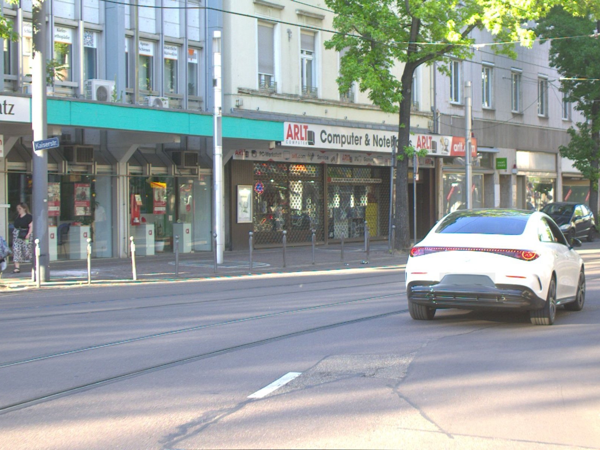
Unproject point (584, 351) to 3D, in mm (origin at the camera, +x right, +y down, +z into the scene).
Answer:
(2996, 1327, 13592)

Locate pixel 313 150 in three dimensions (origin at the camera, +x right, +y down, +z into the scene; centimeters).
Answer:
(46, -245, 4280)

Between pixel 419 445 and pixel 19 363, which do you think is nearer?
pixel 419 445

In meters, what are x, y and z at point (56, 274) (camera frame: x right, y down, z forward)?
(-5.04, 1.03, 26.56)

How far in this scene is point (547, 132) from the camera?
60.7m

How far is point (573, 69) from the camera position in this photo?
181 feet

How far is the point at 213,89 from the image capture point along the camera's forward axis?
39.1m

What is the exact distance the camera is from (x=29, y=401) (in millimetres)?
9872

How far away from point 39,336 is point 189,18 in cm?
2456

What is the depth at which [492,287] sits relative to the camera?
15196mm

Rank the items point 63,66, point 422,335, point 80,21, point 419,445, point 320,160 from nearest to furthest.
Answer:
point 419,445 → point 422,335 → point 63,66 → point 80,21 → point 320,160

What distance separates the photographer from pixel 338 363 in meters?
12.3

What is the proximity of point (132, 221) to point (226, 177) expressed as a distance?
11.2ft

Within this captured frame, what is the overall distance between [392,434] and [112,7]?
91.7ft

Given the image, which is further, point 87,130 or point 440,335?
point 87,130

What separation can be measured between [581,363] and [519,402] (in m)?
2.71

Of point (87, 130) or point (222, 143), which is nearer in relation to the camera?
point (87, 130)

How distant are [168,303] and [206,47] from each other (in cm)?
1971

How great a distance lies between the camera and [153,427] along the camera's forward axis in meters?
8.89

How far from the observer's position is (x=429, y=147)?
46112mm

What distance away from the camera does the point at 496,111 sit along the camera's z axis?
55.8 metres

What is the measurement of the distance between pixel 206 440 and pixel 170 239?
1177 inches

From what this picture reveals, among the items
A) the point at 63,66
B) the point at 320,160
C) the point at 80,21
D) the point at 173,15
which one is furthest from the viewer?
the point at 320,160
